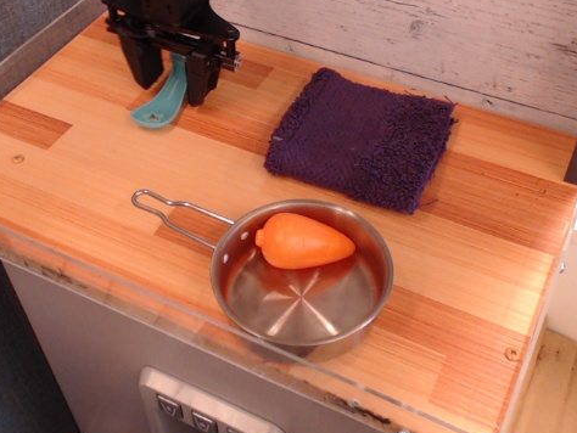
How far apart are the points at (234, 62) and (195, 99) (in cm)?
4.5
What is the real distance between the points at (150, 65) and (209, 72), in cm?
5.9
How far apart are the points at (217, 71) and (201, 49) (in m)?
0.037
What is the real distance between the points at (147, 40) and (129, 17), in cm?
2.0
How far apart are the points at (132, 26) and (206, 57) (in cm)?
6.1
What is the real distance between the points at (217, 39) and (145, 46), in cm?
5.9
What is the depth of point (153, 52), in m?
0.542
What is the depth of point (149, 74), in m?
0.546
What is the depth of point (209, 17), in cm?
49.7
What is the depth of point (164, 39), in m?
0.511
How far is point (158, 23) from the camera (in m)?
0.491
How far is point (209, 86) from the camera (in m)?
0.540
